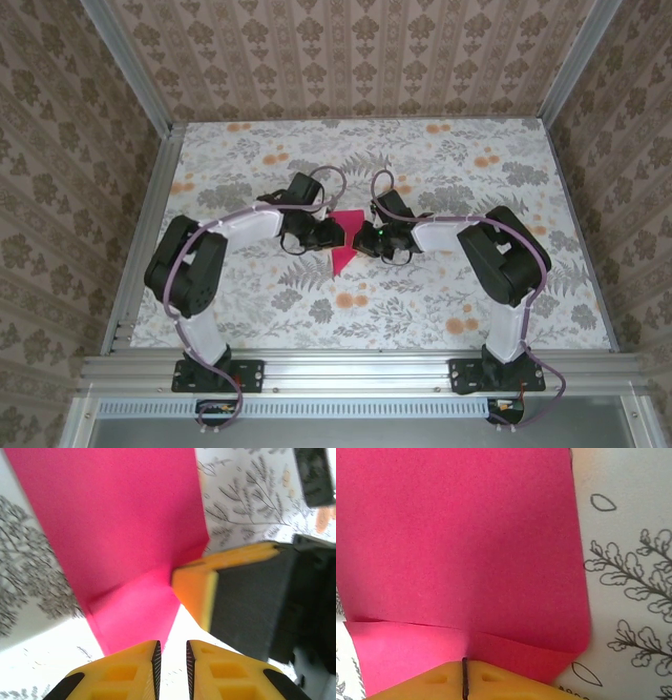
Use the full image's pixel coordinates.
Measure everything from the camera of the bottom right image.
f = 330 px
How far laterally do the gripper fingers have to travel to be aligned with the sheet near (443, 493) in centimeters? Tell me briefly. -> 0.6 cm to the left, more or less.
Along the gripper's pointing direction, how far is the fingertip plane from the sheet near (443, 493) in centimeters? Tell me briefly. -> That'd be 1.1 cm.
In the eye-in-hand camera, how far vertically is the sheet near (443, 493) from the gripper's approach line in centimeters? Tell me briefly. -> I'd say 5.0 cm up.
